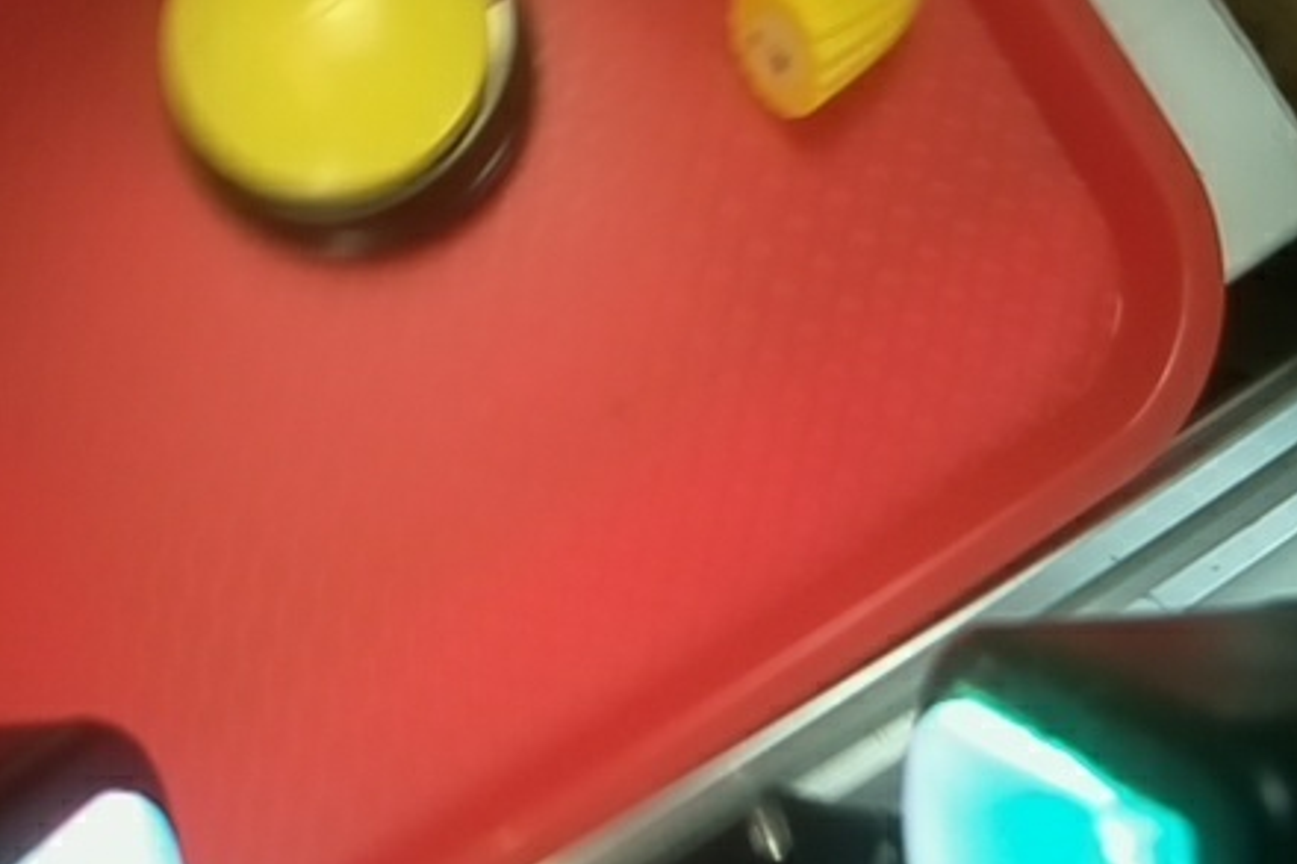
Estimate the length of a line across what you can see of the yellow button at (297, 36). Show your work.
Actual size ~ 6.8 cm
Endpoints: (163, 36), (487, 36)
Size in pixels = 487 - 163 = 324 px
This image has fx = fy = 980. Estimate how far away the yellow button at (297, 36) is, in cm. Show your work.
Depth = focal length * actual size / size in pixels = 980 * 6.8 / 324 = 20.6 cm
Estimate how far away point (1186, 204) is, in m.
0.226
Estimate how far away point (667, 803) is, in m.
0.226
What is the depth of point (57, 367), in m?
0.236
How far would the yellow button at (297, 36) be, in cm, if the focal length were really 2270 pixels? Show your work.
Depth = focal length * actual size / size in pixels = 2270 * 6.8 / 324 = 47.6 cm
